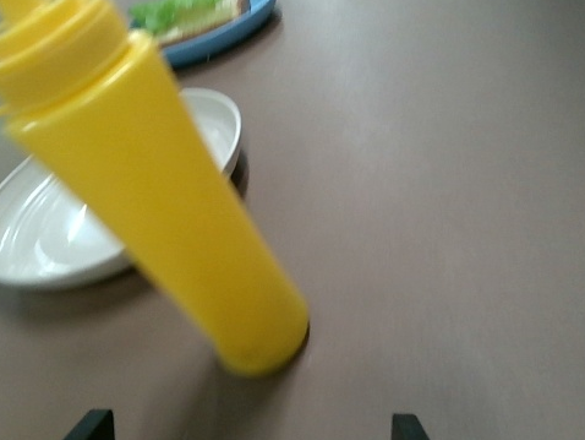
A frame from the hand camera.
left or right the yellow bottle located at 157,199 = left
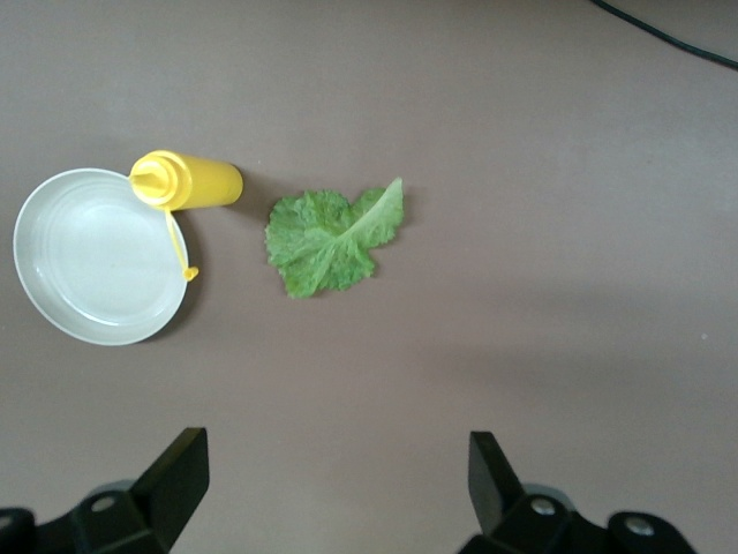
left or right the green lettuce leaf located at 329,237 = left
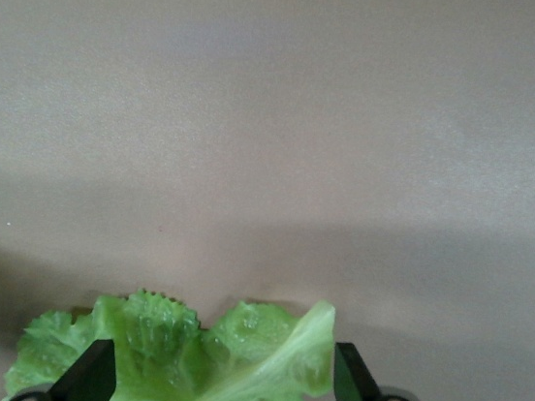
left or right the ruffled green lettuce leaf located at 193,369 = left
